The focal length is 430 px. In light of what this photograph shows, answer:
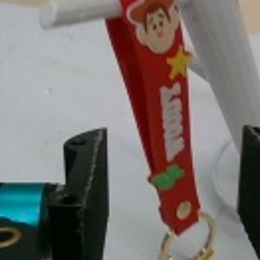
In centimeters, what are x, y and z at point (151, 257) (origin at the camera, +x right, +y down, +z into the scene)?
(1.2, 7.1, 23.8)

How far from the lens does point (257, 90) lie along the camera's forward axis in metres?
0.176

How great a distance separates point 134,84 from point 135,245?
138 mm

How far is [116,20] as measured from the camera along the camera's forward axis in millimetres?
122

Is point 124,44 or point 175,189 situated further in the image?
point 175,189

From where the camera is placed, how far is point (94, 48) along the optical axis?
381 mm

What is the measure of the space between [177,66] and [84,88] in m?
0.226

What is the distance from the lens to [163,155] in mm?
153

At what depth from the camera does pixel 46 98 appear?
36.7 centimetres

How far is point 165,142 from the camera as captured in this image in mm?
150

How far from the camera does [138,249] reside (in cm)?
24.5

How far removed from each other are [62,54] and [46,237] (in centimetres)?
33.8

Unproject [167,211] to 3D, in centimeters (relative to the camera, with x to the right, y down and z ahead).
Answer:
(1.5, 3.2, 17.0)

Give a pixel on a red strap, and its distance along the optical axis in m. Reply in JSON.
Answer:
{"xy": [161, 100], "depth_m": 0.138}

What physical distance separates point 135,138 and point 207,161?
0.057 metres

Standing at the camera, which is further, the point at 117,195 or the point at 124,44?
the point at 117,195

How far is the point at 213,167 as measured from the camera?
24.3 centimetres
